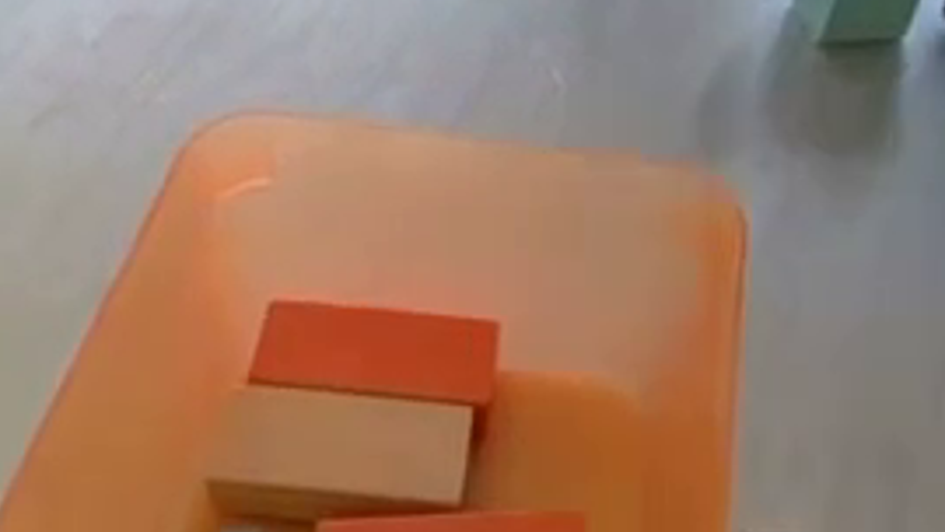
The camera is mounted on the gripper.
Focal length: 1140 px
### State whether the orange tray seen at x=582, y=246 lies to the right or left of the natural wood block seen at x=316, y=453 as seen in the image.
right

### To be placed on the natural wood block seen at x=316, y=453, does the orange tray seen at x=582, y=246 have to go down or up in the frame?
down

